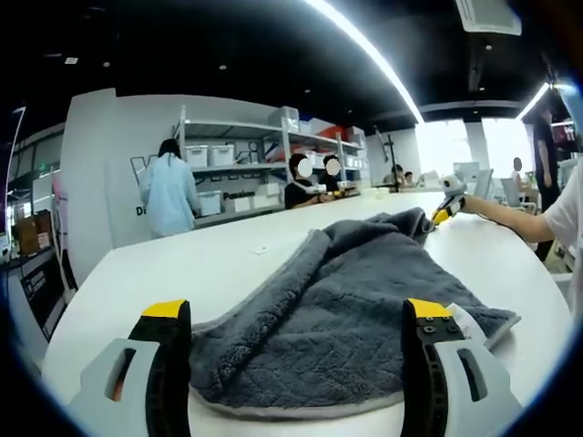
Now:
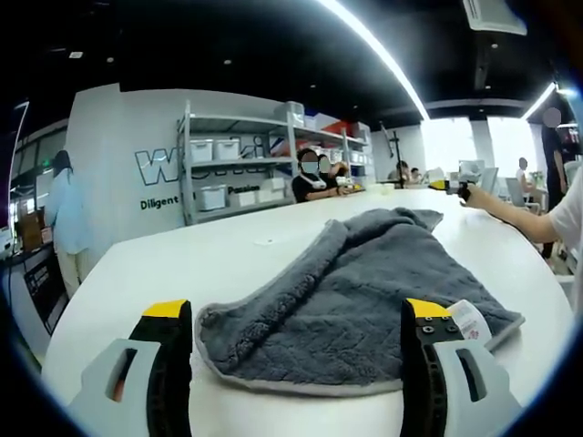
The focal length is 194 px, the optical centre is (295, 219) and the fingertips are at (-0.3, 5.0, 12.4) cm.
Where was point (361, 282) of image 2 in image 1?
[343, 293]
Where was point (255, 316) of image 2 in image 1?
[235, 339]
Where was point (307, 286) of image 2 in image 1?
[289, 303]
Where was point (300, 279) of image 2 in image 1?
[281, 297]
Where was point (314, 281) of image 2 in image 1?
[296, 297]
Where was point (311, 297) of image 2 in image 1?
[293, 313]
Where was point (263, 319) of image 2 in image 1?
[244, 342]
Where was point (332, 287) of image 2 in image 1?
[313, 300]
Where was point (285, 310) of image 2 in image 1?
[267, 330]
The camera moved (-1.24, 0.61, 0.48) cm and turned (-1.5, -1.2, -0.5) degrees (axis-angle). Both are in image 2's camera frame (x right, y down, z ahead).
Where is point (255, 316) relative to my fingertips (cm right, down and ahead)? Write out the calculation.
Match in image 1: (235, 339)
Lens distortion: too large to triangulate
Depth by eye ≈ 14.5 cm
Right of the camera ≈ -3.3 cm
Down from the camera ≈ 8.1 cm
From the fingertips = (right, down, depth) - fingertips = (-3.3, 8.1, 14.5) - (-0.3, 5.0, 12.4) = (-3.0, 3.1, 2.1) cm
If I closed now, would that point be between the fingertips? no
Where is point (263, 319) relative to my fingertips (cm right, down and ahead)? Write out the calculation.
Match in image 1: (244, 342)
Lens distortion: too large to triangulate
Depth by eye ≈ 14.3 cm
Right of the camera ≈ -2.6 cm
Down from the camera ≈ 8.2 cm
From the fingertips = (right, down, depth) - fingertips = (-2.6, 8.2, 14.3) - (-0.3, 5.0, 12.4) = (-2.3, 3.2, 1.9) cm
If I closed now, would that point be between the fingertips? no
